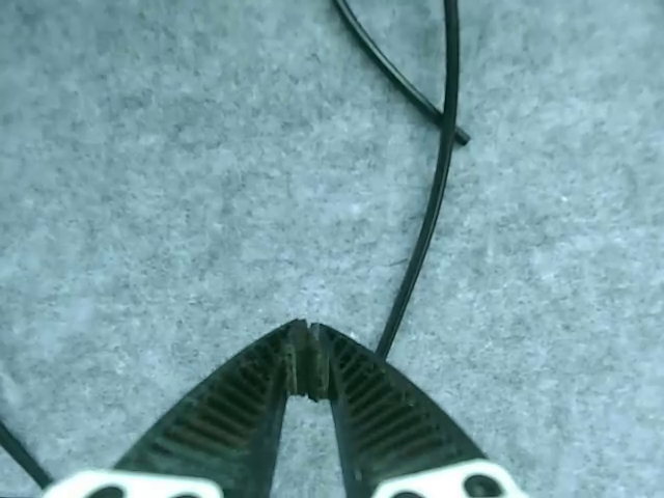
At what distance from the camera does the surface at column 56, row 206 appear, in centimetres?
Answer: 14.3 cm
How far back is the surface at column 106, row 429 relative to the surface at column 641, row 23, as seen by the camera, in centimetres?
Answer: 2.9 cm
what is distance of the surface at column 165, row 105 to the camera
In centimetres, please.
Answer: 13.6 cm
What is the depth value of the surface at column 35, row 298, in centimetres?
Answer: 14.8 cm
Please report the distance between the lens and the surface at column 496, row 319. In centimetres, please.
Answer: 14.2 cm
